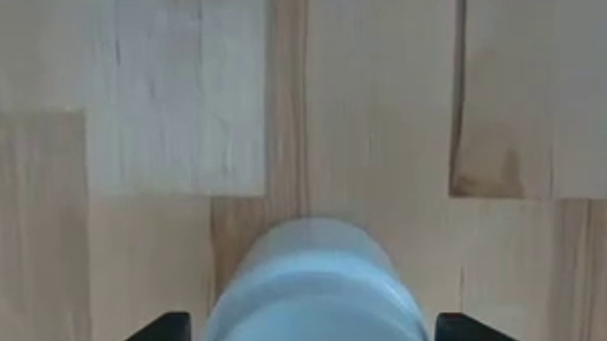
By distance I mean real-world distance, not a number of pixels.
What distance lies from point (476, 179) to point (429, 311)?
1.33 inches

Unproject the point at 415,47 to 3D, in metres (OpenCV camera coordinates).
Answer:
(0.026, -0.028, 0.160)

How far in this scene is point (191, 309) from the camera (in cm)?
16.3

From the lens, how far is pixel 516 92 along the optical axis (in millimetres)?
160

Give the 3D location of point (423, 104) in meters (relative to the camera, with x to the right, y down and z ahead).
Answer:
(0.028, -0.015, 0.160)

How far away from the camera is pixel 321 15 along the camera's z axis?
160mm

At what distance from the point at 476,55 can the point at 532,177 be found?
0.03 metres

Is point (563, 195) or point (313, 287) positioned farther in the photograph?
point (563, 195)

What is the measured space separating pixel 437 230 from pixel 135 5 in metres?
0.09

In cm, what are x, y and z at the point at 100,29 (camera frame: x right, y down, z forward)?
(-4.9, -3.4, 16.1)

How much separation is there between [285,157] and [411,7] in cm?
4.5

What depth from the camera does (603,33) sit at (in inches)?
6.26

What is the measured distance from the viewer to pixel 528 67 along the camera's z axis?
16.0 cm

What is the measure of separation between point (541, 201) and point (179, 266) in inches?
3.49

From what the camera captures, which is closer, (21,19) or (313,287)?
(313,287)

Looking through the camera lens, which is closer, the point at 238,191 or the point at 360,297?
the point at 360,297

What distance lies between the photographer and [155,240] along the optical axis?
162 millimetres

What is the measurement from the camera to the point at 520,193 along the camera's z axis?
0.16 m

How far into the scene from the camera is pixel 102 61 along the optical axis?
0.16m

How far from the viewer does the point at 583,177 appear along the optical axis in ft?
0.53

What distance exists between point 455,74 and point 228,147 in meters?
0.06
